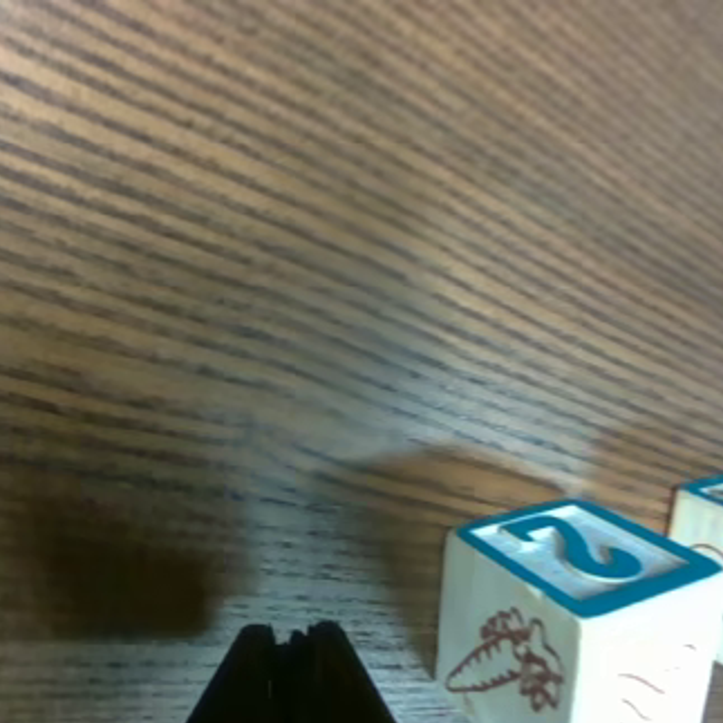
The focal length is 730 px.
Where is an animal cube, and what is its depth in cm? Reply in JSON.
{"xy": [580, 603], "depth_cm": 9.5}
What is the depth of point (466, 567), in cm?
11.2
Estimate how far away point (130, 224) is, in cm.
8.3
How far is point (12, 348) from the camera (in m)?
0.081
